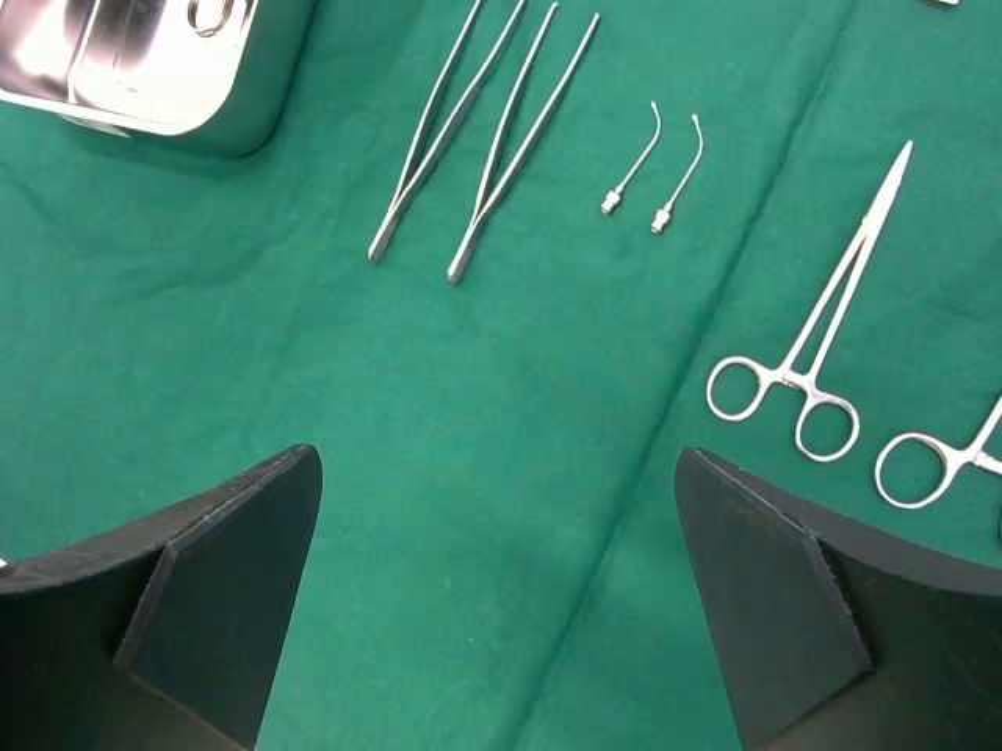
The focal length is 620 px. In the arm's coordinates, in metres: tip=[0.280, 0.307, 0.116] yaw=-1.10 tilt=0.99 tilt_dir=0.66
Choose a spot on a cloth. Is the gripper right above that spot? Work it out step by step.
Cloth: at (498, 598)
Where the gripper would land: (565, 444)
Offset right in the image ~ -0.030 m
Offset up in the image ~ -0.065 m
Image right, in the arm's axes = (cos(yaw), sin(yaw)) = (cos(-1.10), sin(-1.10)) = (0.454, -0.891)
Image up, in the arm's axes = (-sin(yaw), cos(yaw)) = (0.891, 0.454)
Move = offset right * image right + offset up * image up = -0.030 * (0.454, -0.891) + (-0.065) * (0.891, 0.454) = (-0.072, -0.003) m
New position = tip + move = (0.280, 0.307) + (-0.072, -0.003) = (0.208, 0.304) m
Length of the move = sqrt((-0.072)**2 + (-0.003)**2) = 0.072 m
Lined up (within 0.02 m)? 0.072 >= 0.02, so no
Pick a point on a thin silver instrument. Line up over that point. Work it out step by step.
Thin silver instrument: at (857, 254)
Where the gripper would land: (565, 444)
Offset right in the image ~ 0.114 m
Offset up in the image ~ 0.073 m
Image right, in the arm's axes = (cos(yaw), sin(yaw)) = (cos(-1.10), sin(-1.10)) = (0.454, -0.891)
Image up, in the arm's axes = (-sin(yaw), cos(yaw)) = (0.891, 0.454)
Move = offset right * image right + offset up * image up = 0.114 * (0.454, -0.891) + 0.073 * (0.891, 0.454) = (0.117, -0.068) m
New position = tip + move = (0.280, 0.307) + (0.117, -0.068) = (0.397, 0.239) m
Length of the move = sqrt(0.117**2 + (-0.068)**2) = 0.135 m
Already lined up (within 0.02 m)? 0.135 >= 0.02, so no
